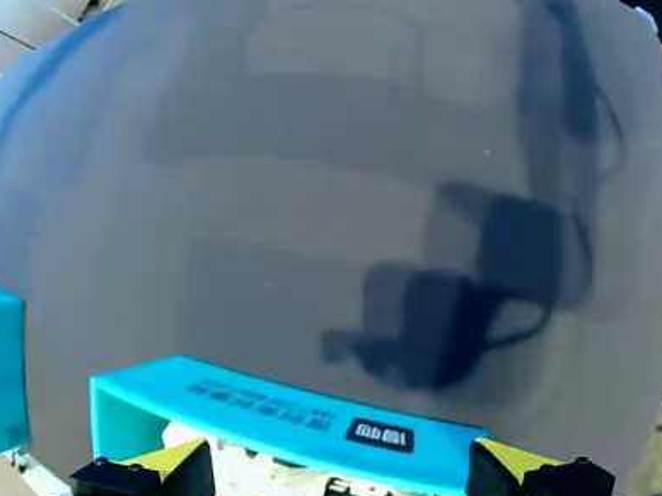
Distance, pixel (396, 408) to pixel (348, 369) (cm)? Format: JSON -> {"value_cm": 6.4}
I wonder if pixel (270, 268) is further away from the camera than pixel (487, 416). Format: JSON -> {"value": true}
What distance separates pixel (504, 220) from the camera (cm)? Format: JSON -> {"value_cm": 33.8}
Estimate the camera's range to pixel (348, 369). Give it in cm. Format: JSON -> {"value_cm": 35.1}
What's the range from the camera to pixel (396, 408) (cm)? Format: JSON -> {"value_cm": 33.5}
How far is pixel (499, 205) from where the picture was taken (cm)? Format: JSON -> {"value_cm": 34.1}
